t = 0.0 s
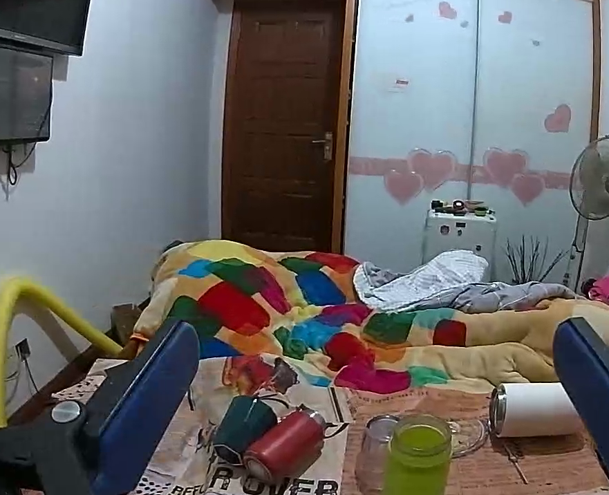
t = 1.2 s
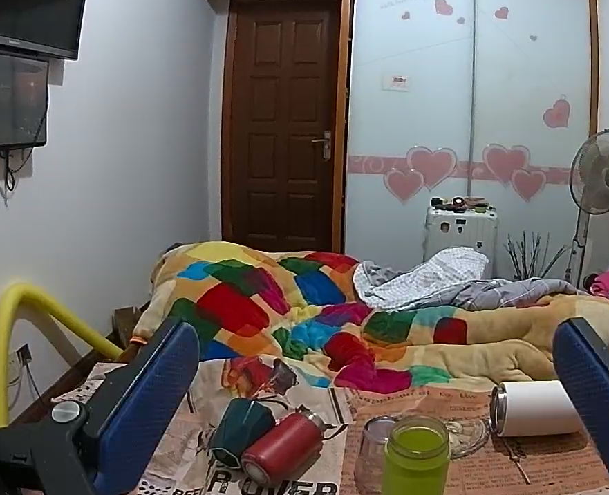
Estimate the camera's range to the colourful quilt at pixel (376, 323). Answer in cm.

107.6

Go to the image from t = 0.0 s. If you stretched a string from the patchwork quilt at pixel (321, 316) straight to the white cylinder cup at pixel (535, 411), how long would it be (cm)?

71.5

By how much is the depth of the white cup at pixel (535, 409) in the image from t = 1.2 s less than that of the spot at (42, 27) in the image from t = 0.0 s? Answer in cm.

57.8

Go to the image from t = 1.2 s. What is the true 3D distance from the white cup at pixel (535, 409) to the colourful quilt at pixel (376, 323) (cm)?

59.6

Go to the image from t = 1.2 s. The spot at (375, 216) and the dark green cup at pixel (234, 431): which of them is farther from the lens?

spot at (375, 216)

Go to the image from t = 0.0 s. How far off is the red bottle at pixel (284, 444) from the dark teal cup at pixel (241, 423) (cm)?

6.5

